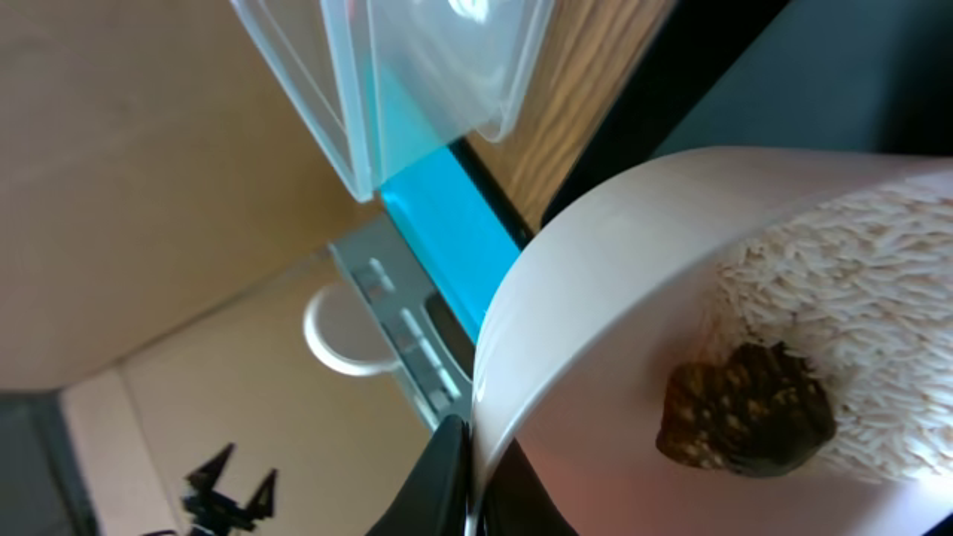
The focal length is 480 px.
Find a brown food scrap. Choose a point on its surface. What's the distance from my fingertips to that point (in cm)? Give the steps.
Where the fingertips would meet: pixel (471, 443), depth: about 9.5 cm
Brown food scrap: pixel (745, 411), depth: about 12.7 cm
Forward = object depth - fingertip depth = 12.7 - 9.5 = 3.2 cm
Right of the fingertips: about 7.3 cm
Down from the fingertips: about 0.4 cm
Distance = sqrt(forward^2 + right^2 + down^2) = sqrt(3.2^2 + 7.3^2 + 0.4^2) = 8.0 cm
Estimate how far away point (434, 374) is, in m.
0.700
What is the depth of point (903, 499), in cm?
11.8
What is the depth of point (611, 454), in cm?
13.5
